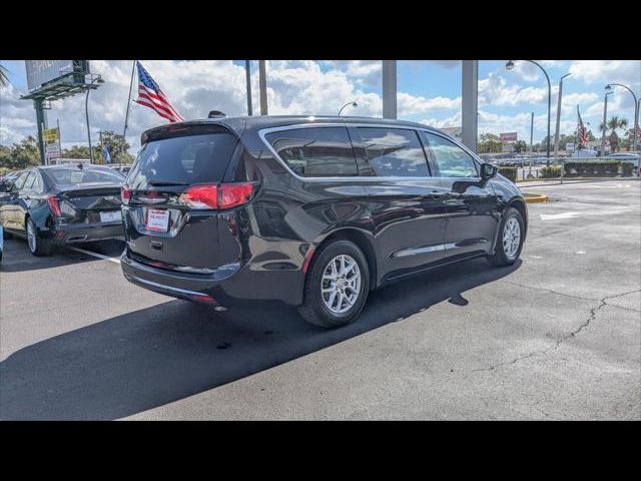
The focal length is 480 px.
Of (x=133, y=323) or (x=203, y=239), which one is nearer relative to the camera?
(x=203, y=239)

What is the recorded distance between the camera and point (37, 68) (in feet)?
111

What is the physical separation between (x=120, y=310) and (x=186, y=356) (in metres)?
1.59

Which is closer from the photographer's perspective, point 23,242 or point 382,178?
point 382,178

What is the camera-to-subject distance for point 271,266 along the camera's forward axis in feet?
12.2

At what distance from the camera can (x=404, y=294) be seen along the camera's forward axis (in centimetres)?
522

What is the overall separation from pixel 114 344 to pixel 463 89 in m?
22.4

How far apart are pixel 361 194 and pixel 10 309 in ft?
12.9

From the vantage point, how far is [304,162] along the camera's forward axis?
402 centimetres

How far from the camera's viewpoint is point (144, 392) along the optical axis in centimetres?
317

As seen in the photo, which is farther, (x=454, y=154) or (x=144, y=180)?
(x=454, y=154)

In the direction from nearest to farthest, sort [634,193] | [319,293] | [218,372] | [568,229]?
[218,372] → [319,293] → [568,229] → [634,193]

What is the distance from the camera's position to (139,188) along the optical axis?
4207 millimetres

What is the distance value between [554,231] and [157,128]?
757 cm

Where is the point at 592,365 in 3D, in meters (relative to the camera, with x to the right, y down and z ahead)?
(1.94, 0.89, 3.44)

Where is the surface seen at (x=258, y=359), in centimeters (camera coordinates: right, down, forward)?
(-46, 90, 363)

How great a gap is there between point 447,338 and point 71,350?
3075mm

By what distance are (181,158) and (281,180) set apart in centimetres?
89

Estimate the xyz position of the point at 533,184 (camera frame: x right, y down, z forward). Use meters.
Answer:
(11.14, -2.91, 25.19)

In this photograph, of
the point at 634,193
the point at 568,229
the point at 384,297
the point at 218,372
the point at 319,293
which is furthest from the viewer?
the point at 634,193

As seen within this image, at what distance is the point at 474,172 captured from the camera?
5.80 meters

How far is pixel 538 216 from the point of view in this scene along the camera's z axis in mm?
11359

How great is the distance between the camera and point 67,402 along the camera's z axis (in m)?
3.05
